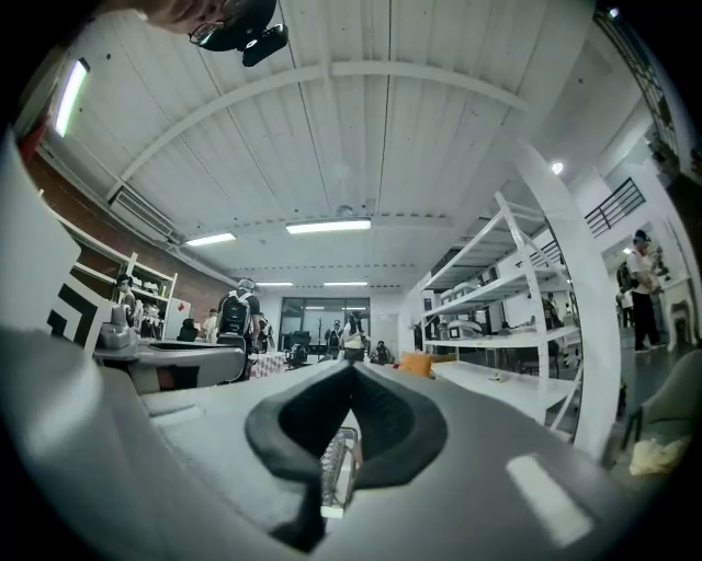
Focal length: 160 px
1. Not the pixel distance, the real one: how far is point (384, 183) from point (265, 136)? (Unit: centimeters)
148.7 centimeters.
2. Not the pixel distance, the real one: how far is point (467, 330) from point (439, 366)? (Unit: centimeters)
78.8 centimeters.
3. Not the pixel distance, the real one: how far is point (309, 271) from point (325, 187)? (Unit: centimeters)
300.6 centimeters.
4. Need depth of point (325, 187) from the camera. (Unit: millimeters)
2019 millimeters.
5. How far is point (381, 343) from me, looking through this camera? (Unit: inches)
174.9 inches.
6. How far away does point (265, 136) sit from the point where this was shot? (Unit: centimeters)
128.2 centimeters.
